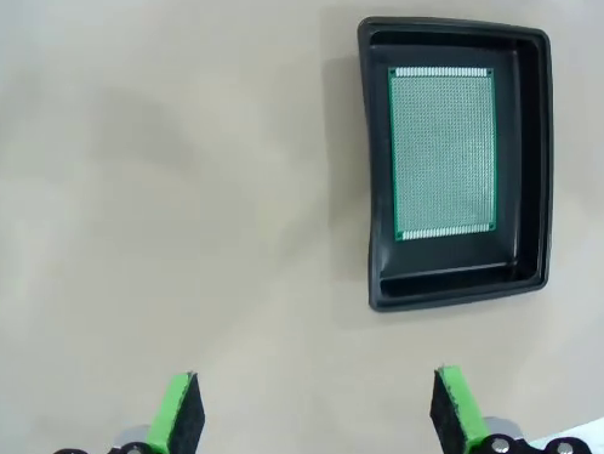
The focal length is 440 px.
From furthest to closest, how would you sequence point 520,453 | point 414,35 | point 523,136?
point 523,136 → point 414,35 → point 520,453

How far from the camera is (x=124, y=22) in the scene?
261mm

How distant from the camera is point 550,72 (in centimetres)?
25.6

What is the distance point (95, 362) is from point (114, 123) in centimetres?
18.9

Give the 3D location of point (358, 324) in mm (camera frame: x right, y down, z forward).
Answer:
(42, 74, 322)

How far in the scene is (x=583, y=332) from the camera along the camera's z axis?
0.34 metres

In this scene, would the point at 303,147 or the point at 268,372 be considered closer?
the point at 303,147

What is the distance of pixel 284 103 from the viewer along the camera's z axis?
28.2 cm

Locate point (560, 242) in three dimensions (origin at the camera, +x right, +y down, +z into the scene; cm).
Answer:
(21.3, 1.1, 31.7)

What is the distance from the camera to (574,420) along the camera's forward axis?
366mm

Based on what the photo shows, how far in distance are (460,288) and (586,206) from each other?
14.1 cm

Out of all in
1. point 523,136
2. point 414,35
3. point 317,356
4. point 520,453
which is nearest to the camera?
point 520,453

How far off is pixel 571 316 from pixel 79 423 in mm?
455

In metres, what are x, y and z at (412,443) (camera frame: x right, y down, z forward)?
(0.100, 0.196, 0.354)

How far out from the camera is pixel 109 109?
0.901ft

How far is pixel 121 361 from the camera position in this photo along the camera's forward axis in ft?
1.05

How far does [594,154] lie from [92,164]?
0.39m

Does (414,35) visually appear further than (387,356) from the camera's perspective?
No

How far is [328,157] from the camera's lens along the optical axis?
29.2 centimetres

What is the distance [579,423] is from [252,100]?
1.474 ft

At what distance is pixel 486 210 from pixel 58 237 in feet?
1.05

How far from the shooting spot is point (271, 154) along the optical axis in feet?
0.95

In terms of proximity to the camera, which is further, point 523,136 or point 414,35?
point 523,136
